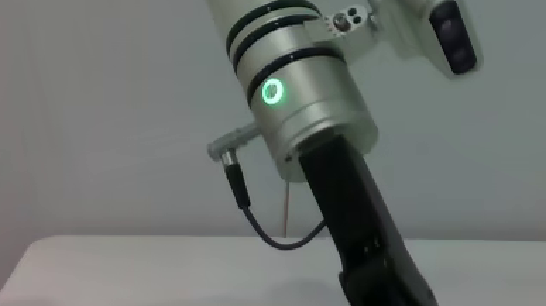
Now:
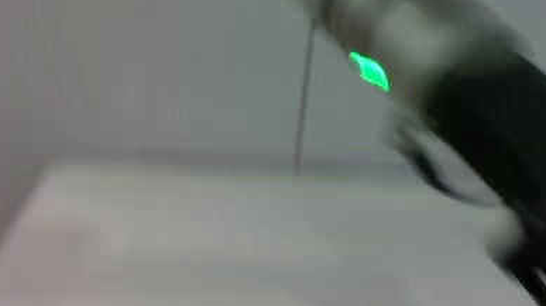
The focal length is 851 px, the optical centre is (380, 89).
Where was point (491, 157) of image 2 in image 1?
moved
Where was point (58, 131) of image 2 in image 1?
[37, 196]
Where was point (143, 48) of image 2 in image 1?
[121, 107]
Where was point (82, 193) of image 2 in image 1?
[63, 259]
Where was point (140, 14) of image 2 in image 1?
[117, 72]
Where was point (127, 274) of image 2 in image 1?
out of view
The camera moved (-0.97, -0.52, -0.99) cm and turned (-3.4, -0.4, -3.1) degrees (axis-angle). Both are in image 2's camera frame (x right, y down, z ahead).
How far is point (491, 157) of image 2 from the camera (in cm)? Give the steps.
Same point in image 1: it moved, so can't triangulate
Depth ≈ 35.3 cm
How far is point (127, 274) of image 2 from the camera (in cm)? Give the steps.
Same point in image 1: out of view, so can't triangulate
Depth ≈ 61.1 cm
